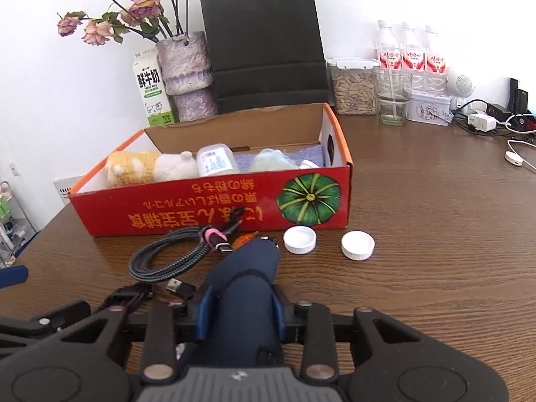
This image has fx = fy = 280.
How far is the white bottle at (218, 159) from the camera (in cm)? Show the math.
Actual span ≈ 4.2 cm
Edges: (196, 161), (234, 158)
Apparent span = √((234 - 196)² + (161 - 158)²) = 38 px
Depth = focal length · actual span / apparent span = 280 · 4.2 / 38 = 30.9 cm
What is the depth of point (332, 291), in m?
0.211
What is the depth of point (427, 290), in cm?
18.7
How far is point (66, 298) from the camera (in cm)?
25.9
